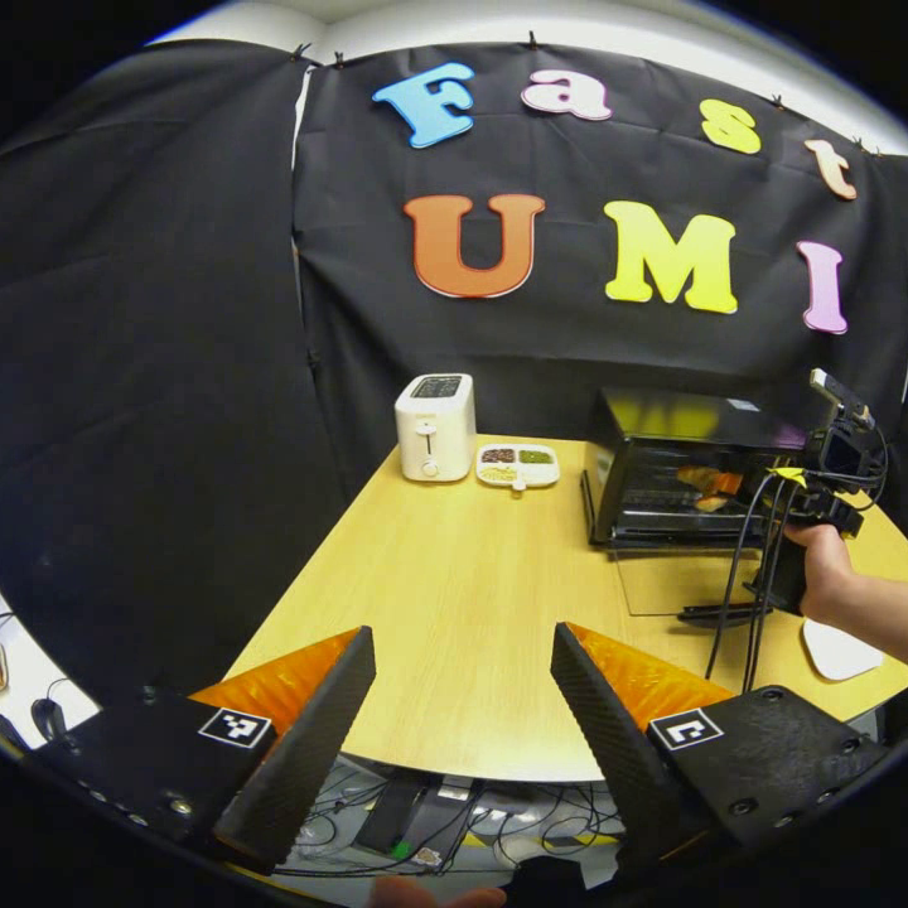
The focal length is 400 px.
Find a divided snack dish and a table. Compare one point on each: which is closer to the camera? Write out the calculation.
Divided snack dish: at (517, 464), depth ≈ 72.1 cm
Table: at (450, 631), depth ≈ 40.4 cm
Depths: 40.4 < 72.1
Closer: table
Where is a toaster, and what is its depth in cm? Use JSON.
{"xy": [435, 426], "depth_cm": 61.9}
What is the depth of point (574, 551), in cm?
51.9
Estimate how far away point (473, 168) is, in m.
0.65
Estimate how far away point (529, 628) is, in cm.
40.7
